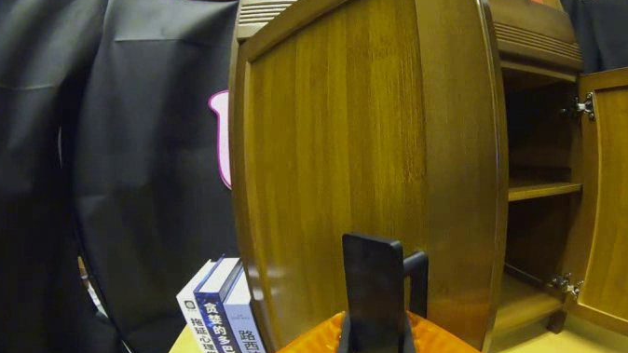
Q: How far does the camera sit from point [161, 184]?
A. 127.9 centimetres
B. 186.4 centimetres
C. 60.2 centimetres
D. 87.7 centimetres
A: C
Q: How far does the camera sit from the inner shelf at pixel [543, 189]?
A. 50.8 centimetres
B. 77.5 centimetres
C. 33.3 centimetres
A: C
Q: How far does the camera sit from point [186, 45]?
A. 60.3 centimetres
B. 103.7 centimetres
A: A
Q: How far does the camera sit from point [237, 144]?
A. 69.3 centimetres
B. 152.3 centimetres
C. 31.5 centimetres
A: C
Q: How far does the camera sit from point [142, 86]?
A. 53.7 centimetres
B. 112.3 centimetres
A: A
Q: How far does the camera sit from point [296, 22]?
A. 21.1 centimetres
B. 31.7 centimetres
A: A
